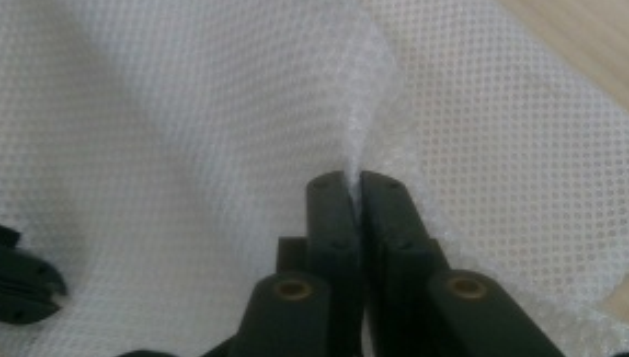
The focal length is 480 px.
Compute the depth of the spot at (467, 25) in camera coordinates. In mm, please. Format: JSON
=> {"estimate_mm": 195}
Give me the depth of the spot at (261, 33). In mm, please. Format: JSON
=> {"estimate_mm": 169}
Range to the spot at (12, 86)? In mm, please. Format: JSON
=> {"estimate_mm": 184}
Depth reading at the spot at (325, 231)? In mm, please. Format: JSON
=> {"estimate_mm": 84}
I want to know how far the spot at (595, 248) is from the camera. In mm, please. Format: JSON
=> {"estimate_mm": 176}
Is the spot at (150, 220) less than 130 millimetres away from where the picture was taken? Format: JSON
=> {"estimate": false}
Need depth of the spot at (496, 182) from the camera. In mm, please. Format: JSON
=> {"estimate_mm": 182}
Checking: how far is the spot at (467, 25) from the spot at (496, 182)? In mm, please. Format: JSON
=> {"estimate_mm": 66}
